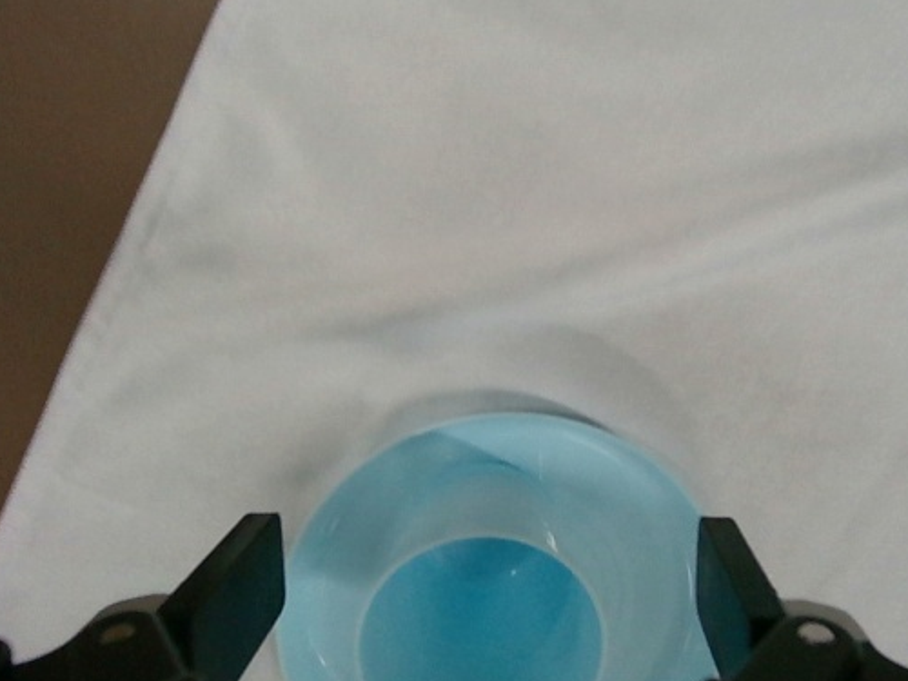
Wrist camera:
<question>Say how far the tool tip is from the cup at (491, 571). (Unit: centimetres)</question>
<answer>roughly 13.4 cm</answer>
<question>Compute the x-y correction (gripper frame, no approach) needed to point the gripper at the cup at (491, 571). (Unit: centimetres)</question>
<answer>left: 0.7 cm / down: 6.3 cm</answer>
